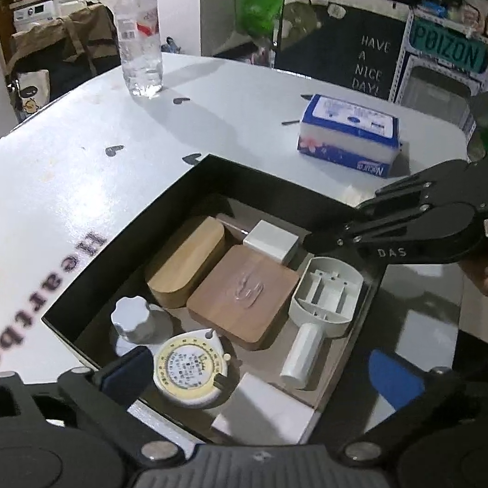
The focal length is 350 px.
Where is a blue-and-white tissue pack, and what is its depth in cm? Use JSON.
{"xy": [348, 134], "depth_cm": 36.7}
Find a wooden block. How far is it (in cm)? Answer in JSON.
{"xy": [186, 263], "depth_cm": 26.9}
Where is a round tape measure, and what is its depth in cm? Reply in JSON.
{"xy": [191, 369], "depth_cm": 22.4}
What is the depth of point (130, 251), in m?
0.250
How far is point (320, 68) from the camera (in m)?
1.472
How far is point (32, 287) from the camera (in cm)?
27.6
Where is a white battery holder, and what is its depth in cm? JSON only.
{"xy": [325, 295], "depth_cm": 26.7}
